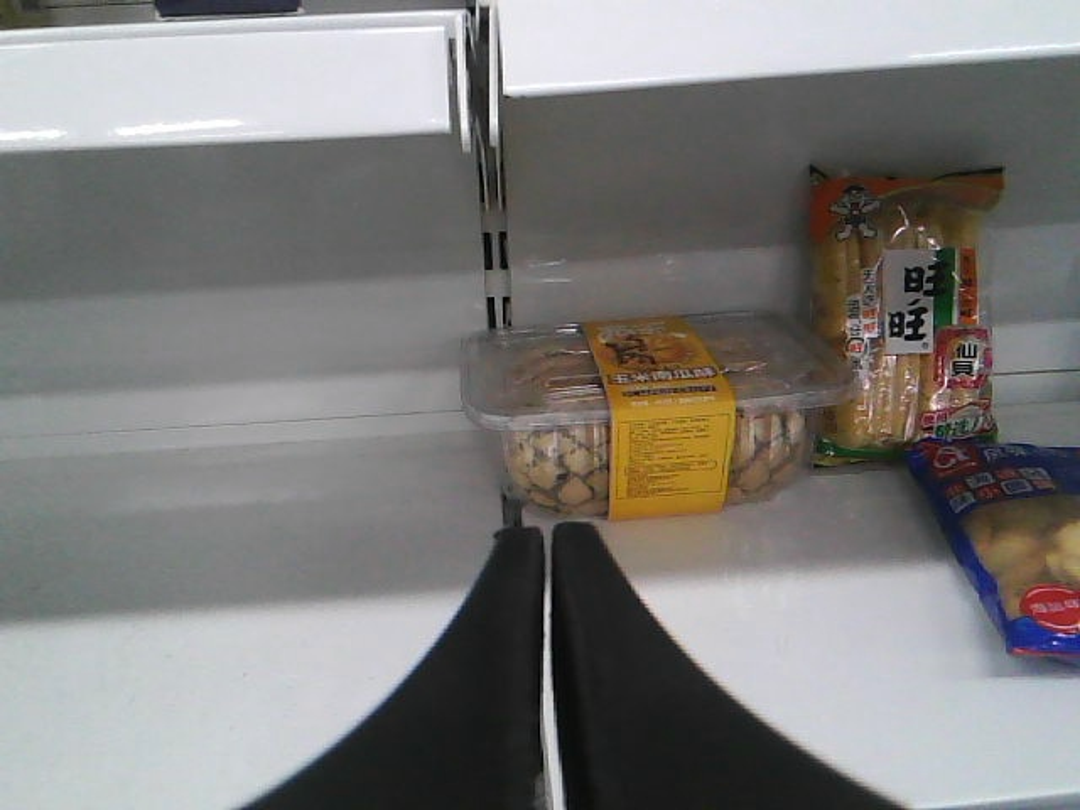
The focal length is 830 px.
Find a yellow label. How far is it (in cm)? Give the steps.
Location: (669, 392)
Opposite edges: (611, 422), (735, 406)
Apparent size = √((735 - 611)² + (422 - 406)²) = 125 px
Physical size ≈ 7.1 cm
Distance = focal length · physical size / apparent size = 830 · 7.1 / 125 = 47.1 cm
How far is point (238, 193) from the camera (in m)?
0.574
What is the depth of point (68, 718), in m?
0.398
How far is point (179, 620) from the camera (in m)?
0.462
